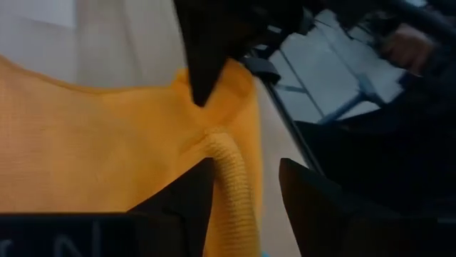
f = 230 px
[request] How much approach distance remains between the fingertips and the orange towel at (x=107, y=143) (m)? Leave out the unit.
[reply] 0.034
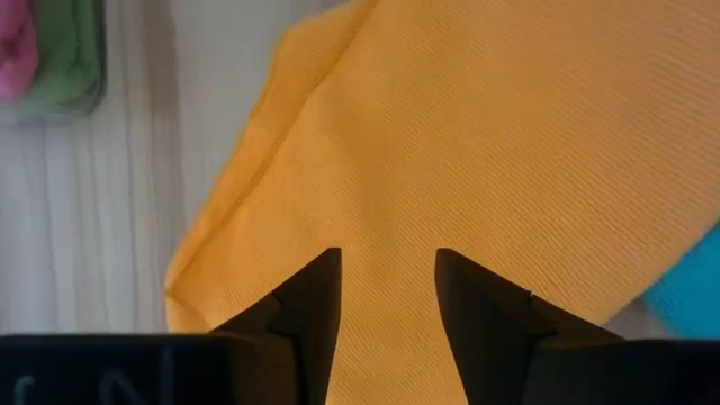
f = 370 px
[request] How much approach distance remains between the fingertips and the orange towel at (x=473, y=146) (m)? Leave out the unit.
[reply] 0.073
